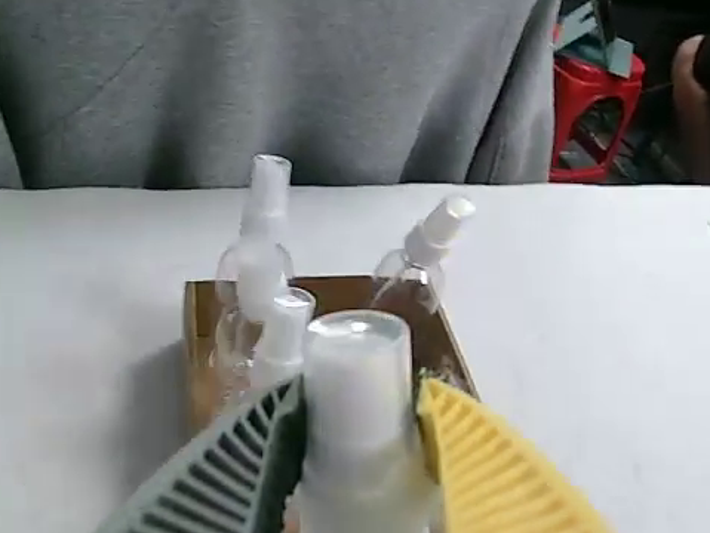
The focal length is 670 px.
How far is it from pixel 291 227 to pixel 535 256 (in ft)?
0.650

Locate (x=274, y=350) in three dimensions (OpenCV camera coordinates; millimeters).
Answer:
(-32, 34, 272)

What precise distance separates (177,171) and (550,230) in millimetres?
312

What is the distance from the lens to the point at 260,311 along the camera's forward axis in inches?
11.39

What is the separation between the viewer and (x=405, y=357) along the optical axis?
121mm

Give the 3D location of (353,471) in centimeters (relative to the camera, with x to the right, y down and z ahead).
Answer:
(0.0, 3.7, 12.1)

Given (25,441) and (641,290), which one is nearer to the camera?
(25,441)

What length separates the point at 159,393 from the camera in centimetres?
39.2

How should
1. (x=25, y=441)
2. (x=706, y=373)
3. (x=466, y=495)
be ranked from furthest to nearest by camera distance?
(x=706, y=373), (x=25, y=441), (x=466, y=495)

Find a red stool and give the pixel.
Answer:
[596,101]

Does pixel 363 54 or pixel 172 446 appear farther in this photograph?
pixel 363 54

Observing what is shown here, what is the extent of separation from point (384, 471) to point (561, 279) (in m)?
0.432

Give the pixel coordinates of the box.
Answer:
(205, 339)

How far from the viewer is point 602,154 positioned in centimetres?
174.3

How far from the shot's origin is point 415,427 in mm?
126

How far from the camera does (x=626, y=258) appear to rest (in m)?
0.557

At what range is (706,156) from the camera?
1629 millimetres

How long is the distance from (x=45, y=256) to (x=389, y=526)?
39.0 cm

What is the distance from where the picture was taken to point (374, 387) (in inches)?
4.58
